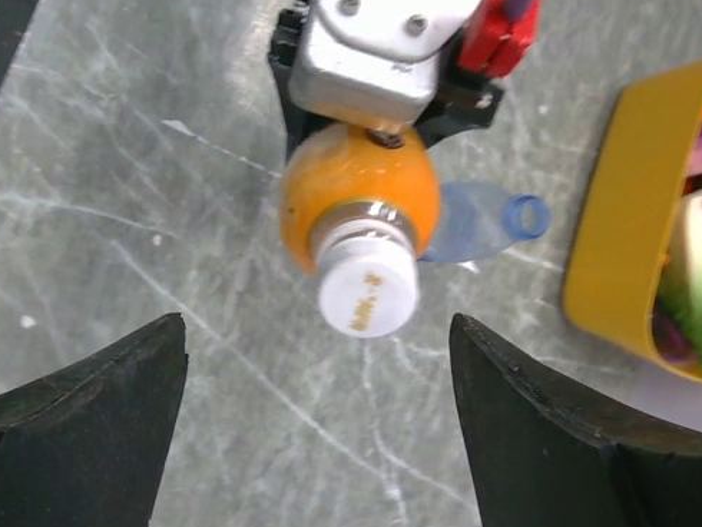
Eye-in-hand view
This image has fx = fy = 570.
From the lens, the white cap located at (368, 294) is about 0.164 metres away.
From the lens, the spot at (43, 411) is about 0.083 metres away.
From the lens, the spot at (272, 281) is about 0.471 metres away.
